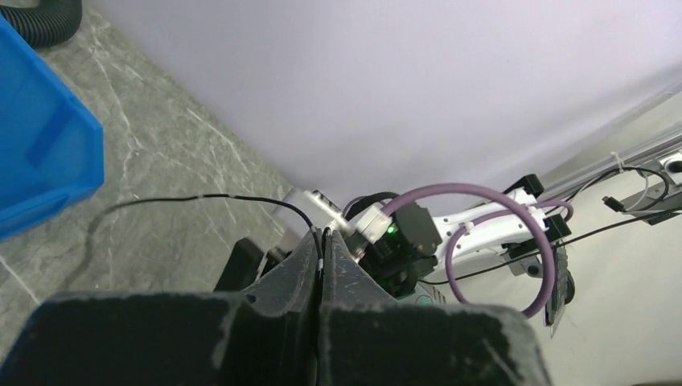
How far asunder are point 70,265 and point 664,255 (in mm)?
1555

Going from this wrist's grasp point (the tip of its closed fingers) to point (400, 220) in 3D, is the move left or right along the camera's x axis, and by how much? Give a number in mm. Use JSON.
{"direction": "right", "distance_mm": 55}

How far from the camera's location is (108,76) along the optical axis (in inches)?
20.36

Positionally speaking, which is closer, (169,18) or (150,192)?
(150,192)

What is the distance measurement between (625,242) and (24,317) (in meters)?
1.437

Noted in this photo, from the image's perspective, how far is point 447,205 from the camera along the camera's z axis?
31.62 inches

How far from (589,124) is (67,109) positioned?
2.847ft

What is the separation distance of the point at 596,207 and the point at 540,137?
0.934 ft

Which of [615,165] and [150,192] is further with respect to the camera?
[615,165]

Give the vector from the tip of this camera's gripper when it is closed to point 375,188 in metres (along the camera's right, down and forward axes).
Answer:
(0.087, -0.033, 0.655)

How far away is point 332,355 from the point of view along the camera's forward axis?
3.1 cm

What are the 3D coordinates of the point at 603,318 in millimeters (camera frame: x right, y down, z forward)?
(1044, 487, 1360)

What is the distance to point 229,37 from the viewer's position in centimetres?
60.7

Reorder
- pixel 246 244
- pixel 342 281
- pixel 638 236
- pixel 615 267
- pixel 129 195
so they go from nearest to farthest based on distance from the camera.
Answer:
pixel 342 281 → pixel 246 244 → pixel 129 195 → pixel 638 236 → pixel 615 267

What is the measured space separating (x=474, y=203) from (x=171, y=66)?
2.262 feet

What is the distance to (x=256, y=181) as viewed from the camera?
0.665 meters

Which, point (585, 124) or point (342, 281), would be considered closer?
point (342, 281)

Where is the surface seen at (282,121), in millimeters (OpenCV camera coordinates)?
(-116, -150, 701)

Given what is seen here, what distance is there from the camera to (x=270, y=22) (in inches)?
23.16

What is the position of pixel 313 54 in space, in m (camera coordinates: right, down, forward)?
(-0.048, -0.251, 0.616)

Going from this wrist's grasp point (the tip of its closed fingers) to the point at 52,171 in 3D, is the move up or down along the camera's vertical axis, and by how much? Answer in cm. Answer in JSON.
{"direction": "up", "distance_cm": 4.3}

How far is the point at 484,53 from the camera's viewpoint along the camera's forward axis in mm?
608

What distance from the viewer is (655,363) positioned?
1.540m

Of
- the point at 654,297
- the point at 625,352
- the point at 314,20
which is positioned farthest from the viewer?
the point at 625,352

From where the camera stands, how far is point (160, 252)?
44.4cm

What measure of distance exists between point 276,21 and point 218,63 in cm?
13.6

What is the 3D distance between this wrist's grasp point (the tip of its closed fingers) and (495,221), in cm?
33.6
